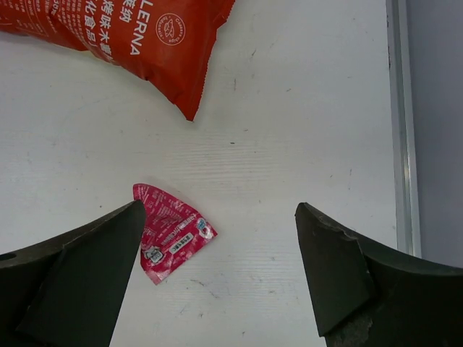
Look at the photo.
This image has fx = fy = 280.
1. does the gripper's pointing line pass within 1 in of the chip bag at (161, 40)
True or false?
False.
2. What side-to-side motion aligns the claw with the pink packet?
Maybe 2.1 in left.
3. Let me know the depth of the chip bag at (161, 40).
Its depth is about 9.8 in.
